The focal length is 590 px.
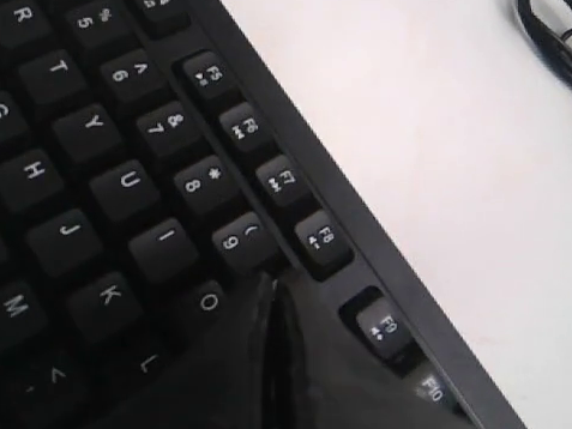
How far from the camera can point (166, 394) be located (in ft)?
0.233

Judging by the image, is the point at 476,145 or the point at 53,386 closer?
the point at 53,386

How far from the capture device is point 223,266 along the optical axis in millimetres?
153

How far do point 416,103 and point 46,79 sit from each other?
0.129m

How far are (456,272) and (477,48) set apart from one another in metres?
0.094

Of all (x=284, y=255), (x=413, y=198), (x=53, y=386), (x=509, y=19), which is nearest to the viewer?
(x=53, y=386)

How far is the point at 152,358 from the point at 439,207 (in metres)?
0.113

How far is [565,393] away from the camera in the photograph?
0.199m

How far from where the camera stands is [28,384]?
0.134 m

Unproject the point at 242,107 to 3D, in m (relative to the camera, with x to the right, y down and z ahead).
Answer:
(-0.012, -0.031, 0.169)

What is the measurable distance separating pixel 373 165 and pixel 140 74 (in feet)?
0.281

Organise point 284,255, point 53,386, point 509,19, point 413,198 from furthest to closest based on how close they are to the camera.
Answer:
point 509,19, point 413,198, point 284,255, point 53,386

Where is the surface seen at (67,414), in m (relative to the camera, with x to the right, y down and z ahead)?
(-0.049, 0.045, 0.135)

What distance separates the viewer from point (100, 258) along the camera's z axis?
147 millimetres

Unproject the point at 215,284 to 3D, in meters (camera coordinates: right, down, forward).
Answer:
(-0.018, 0.018, 0.152)

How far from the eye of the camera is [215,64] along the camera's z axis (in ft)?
0.562

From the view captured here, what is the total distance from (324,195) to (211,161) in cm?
3.4

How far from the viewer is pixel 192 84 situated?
6.59 inches

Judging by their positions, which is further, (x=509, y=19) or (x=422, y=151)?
(x=509, y=19)

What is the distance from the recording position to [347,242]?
164 mm

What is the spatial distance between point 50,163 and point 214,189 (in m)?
0.042

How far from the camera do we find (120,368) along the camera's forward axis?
14.1 centimetres

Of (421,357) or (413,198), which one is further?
(413,198)
